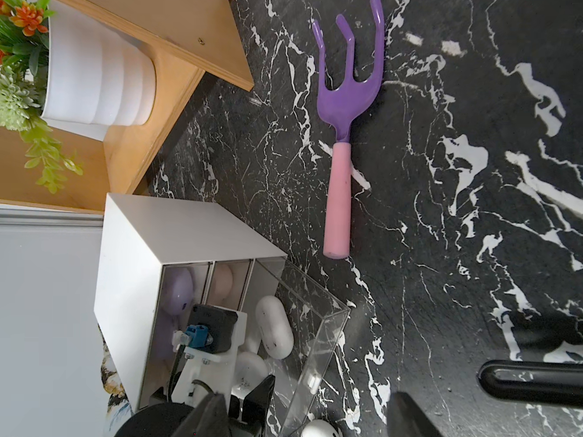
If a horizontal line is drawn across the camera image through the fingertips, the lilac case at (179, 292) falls above it.
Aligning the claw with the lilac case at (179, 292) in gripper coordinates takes 125mm to the left and 81mm down.
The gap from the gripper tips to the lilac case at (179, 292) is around 225mm.
